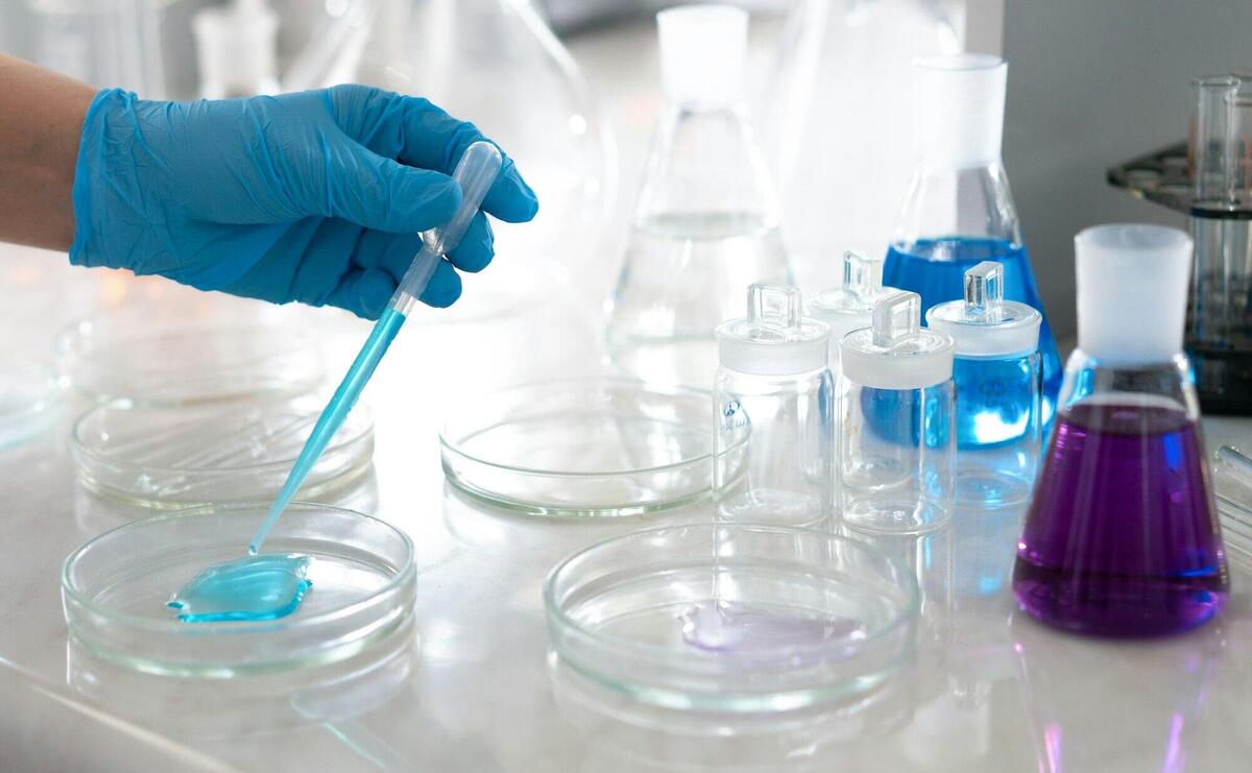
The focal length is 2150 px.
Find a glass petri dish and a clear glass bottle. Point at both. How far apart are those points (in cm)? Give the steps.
Glass petri dish: at (757, 629), depth ≈ 57.8 cm
Clear glass bottle: at (1126, 454), depth ≈ 56.2 cm
Offset in the image plane ≈ 10.6 cm
Depth offset = 57.8 - 56.2 = 1.6 cm
Distance = √(offset in the image plane² + depth offset²) = √(10.6² + 1.6²) = 10.7 cm
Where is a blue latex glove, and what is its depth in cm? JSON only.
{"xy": [281, 195], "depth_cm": 68.6}
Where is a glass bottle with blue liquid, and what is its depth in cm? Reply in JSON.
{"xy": [963, 198], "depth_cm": 70.2}
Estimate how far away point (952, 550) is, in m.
0.627
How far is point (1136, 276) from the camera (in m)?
0.548
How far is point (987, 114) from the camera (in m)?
0.688
